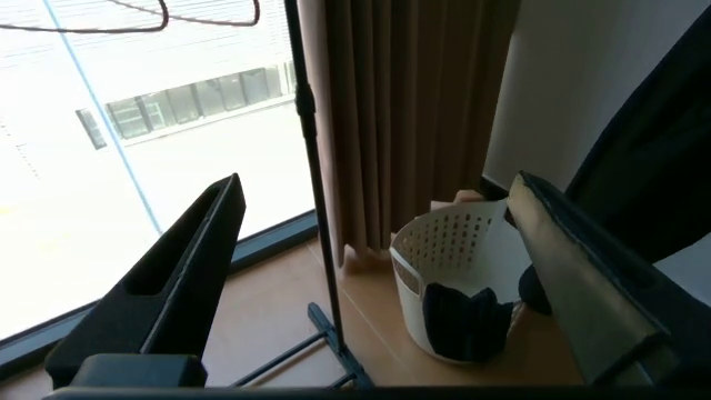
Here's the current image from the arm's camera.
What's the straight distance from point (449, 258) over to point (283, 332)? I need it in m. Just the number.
0.68
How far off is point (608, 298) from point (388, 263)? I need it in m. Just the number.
1.31
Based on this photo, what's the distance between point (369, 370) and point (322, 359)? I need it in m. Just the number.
0.21
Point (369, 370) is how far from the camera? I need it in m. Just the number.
1.12
